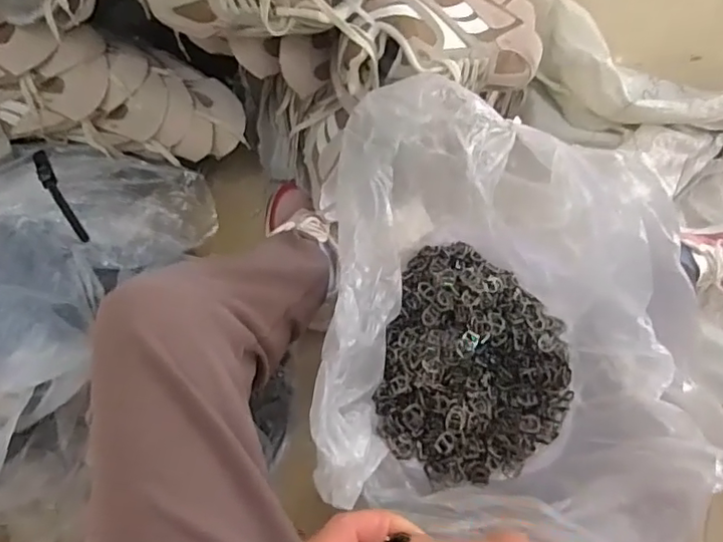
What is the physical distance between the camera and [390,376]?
0.574 m

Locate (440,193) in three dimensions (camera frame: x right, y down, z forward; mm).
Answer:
(85, -82, 615)

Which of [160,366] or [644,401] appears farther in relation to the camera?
[644,401]

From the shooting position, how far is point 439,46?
0.620 metres

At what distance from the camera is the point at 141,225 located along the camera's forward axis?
767mm

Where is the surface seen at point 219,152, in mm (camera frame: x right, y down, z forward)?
(-199, -166, 818)

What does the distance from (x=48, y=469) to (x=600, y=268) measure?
24.53 inches

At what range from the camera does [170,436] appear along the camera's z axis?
402mm

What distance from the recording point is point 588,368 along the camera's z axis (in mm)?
578

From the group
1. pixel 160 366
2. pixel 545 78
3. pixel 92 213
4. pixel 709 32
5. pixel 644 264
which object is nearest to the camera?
pixel 160 366

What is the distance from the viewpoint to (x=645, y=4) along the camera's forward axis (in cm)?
113.3

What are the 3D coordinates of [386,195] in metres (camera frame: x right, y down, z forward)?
(0.023, -0.069, 0.533)

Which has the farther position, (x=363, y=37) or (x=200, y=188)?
(x=200, y=188)

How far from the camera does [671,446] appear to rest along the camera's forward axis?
0.437m

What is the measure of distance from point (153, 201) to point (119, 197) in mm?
41

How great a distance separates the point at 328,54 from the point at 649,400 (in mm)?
529

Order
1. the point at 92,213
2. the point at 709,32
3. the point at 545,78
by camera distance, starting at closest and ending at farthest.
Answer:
the point at 92,213, the point at 545,78, the point at 709,32

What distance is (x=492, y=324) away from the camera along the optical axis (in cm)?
60.0

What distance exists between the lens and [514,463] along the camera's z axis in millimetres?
552

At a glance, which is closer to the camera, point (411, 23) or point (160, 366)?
point (160, 366)

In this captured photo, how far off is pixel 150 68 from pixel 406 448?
569mm

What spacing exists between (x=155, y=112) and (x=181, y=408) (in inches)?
18.62

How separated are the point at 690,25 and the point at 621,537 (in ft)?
3.485
